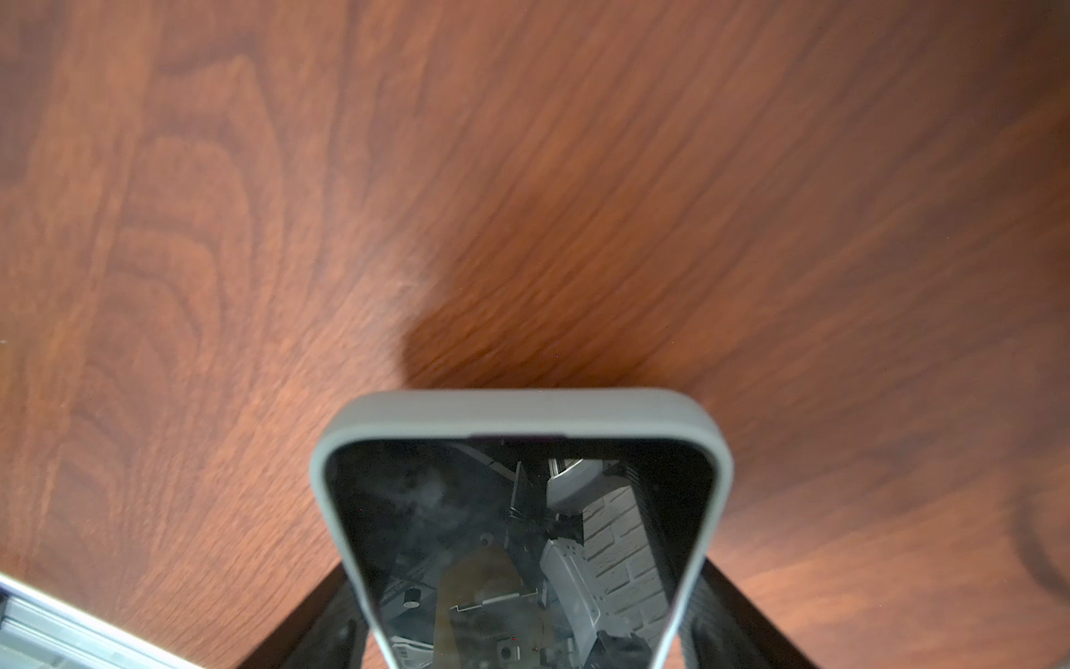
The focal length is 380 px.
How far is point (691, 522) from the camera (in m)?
0.074
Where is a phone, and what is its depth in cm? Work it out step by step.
Position in the image: (521, 514)
Endpoints: (330, 528), (714, 528)
Apparent span = 714 - 330 = 384 px
Real span ~ 7.6 cm
Depth = focal length * real span / apparent span = 380 * 7.6 / 384 = 7.5 cm
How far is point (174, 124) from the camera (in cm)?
6.7
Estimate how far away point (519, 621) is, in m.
0.091
